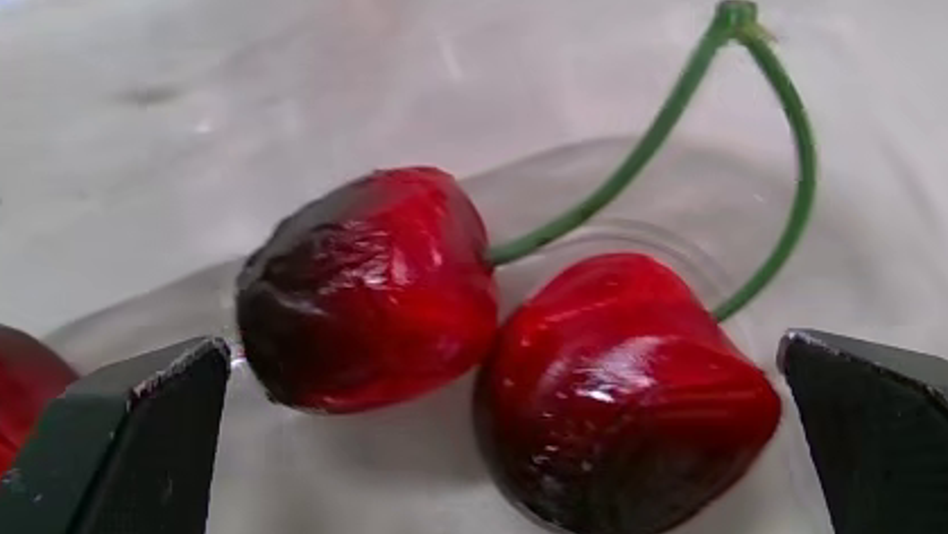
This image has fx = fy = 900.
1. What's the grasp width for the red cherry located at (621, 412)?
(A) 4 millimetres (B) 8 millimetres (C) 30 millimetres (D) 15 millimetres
C
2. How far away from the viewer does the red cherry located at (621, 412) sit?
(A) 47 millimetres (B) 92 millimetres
B
